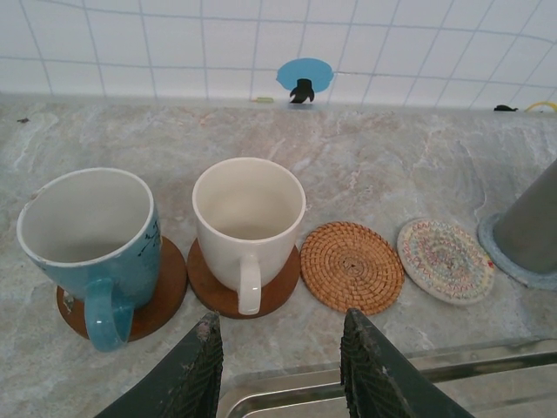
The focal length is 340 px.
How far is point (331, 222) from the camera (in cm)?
38.1
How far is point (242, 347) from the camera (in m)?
0.289
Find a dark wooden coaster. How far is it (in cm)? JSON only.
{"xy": [155, 313], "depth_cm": 29.0}
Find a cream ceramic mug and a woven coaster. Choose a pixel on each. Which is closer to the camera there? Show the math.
Cream ceramic mug: at (248, 199), depth ≈ 29.5 cm
Woven coaster: at (351, 267), depth ≈ 34.6 cm
Depths: 29.5 < 34.6
Closer: cream ceramic mug
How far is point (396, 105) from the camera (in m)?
0.600
